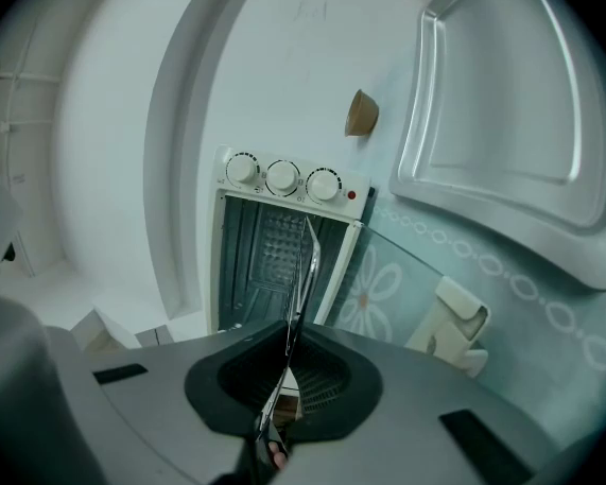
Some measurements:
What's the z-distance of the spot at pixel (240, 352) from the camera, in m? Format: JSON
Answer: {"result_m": 0.060}
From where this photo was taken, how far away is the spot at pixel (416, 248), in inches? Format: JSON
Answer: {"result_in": 5.9}
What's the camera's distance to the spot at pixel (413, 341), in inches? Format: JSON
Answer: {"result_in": 4.6}
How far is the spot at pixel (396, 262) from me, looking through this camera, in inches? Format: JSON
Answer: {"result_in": 6.8}
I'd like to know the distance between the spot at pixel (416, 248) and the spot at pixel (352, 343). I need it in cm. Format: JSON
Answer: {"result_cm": 13.0}
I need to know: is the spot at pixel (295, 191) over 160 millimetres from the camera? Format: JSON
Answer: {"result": true}
